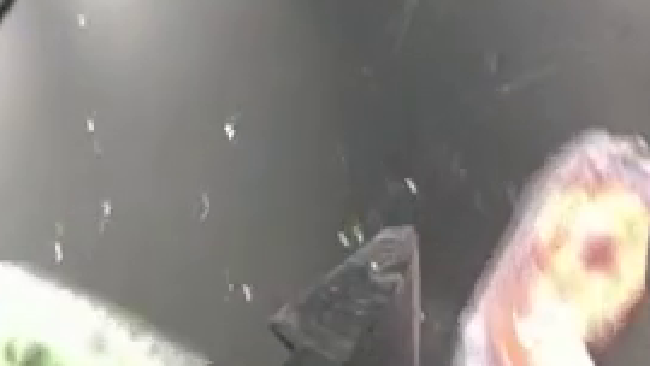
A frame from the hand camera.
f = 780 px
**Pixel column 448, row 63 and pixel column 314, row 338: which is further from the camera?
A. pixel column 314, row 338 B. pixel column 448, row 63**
B. pixel column 448, row 63

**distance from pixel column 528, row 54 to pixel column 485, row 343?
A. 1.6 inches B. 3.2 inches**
B. 3.2 inches

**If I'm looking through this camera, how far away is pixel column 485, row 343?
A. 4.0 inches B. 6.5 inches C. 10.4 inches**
B. 6.5 inches

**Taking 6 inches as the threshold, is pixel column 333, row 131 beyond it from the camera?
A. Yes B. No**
A. Yes

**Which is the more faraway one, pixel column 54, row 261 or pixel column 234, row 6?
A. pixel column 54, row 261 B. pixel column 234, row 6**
B. pixel column 234, row 6

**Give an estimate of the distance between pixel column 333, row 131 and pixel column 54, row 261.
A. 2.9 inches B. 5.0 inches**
A. 2.9 inches

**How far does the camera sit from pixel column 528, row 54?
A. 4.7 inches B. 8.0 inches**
B. 8.0 inches

